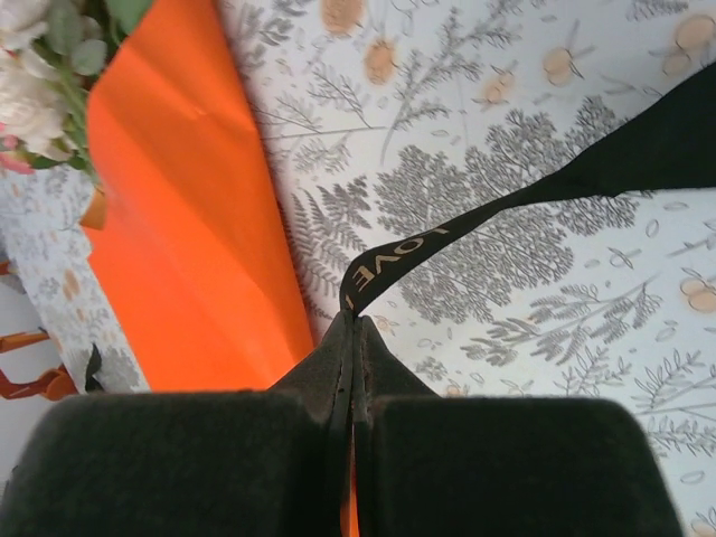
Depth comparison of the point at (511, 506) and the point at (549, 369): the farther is the point at (549, 369).
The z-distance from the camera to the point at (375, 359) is 10.1cm.
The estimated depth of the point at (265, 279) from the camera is 30.8cm.
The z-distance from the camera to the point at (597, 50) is 18.1cm.
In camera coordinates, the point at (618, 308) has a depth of 20.8cm.
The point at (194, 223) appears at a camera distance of 30.8cm.
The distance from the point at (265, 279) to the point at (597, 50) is 23.0cm.
